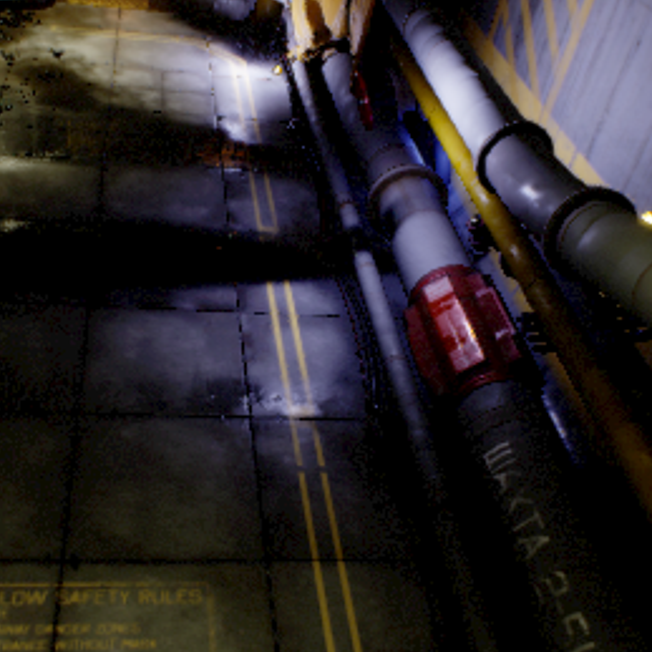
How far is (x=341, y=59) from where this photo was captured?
12.2 metres

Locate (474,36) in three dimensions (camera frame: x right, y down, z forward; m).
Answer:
(1.77, -3.55, 10.39)

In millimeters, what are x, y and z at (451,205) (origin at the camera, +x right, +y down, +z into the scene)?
(1526, -1497, 10499)

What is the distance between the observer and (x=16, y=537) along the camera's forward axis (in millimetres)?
5672

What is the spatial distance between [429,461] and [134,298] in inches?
136

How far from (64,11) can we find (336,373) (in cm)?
965

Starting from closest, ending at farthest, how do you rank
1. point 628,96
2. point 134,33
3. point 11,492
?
point 11,492, point 628,96, point 134,33

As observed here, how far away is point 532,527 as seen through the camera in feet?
19.2

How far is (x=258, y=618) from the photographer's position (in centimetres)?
557

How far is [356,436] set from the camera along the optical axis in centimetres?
716

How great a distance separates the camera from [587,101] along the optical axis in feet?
25.5

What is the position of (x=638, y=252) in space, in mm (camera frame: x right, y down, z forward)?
(1773, -405, 4891)

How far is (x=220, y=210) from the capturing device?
9.69 metres

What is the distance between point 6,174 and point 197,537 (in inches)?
223

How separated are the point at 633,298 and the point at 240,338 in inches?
160

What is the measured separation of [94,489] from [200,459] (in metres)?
0.91

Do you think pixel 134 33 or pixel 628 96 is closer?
pixel 628 96

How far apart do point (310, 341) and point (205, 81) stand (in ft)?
20.3

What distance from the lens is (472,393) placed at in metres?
6.91

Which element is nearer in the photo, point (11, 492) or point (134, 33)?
point (11, 492)

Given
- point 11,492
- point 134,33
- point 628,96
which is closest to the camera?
point 11,492

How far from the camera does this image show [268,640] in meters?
5.45
